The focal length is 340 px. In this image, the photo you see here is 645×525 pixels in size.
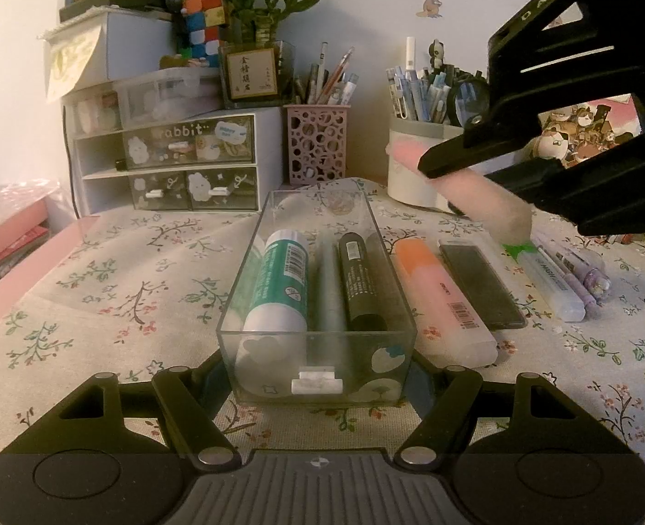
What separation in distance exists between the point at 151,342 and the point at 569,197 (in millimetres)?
215

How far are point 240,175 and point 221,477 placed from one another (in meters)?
0.290

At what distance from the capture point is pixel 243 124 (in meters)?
0.284

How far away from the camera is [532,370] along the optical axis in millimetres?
149

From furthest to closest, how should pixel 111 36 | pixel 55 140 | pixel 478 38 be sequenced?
pixel 55 140
pixel 478 38
pixel 111 36

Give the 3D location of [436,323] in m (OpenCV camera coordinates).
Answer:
(0.062, 0.033, 0.177)

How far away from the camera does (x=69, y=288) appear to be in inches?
8.14

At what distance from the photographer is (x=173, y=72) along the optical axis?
25.3cm

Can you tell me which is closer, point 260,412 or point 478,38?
point 260,412

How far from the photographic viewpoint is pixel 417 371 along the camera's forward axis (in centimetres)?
10.8

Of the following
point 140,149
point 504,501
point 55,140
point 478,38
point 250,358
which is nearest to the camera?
point 504,501

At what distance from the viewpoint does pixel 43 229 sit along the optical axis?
0.443 metres

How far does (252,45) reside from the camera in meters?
0.326

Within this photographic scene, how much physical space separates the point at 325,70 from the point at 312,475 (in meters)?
0.428

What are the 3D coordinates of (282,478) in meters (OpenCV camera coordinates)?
(-0.007, 0.035, 0.048)

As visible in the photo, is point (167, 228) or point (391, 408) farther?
point (167, 228)

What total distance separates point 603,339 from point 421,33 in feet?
1.299

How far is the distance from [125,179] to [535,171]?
397 mm

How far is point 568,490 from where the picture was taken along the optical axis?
1.54 inches

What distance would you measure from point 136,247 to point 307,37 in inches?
12.80

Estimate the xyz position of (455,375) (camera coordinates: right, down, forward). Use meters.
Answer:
(0.039, 0.032, 0.091)

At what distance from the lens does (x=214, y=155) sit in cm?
29.9

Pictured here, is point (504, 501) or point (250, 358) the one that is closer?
point (504, 501)
